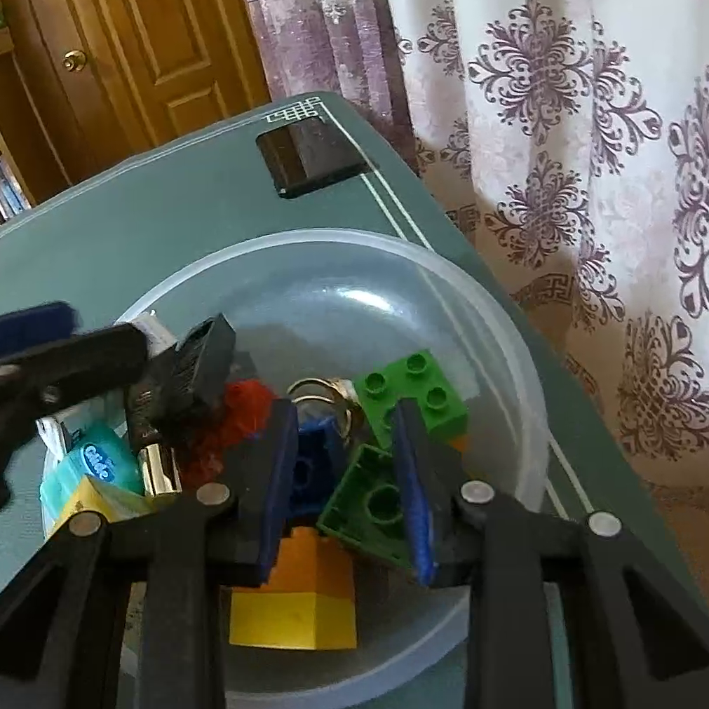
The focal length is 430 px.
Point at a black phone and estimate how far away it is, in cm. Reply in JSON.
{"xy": [309, 153], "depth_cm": 38.9}
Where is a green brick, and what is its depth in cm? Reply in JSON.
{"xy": [419, 378], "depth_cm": 14.9}
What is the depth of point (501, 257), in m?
0.45
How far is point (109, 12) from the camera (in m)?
0.93
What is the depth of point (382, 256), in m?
0.21
